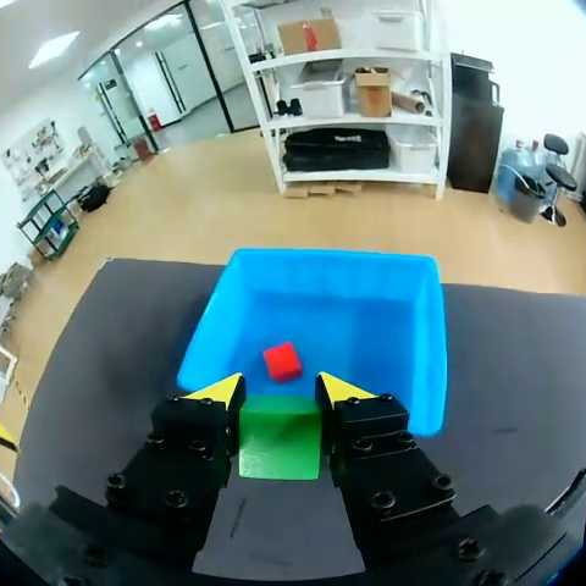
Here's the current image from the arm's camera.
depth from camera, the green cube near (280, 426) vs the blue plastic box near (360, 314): closer
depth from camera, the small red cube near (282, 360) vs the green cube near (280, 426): farther
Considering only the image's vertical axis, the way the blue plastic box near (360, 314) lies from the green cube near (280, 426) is up.
